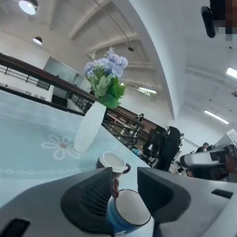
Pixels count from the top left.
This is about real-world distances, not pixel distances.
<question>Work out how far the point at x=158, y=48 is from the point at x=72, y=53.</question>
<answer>4.91 metres</answer>
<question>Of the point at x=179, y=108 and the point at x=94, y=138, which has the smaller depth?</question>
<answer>the point at x=94, y=138</answer>
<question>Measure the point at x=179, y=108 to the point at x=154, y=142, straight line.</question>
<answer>3.28 metres</answer>
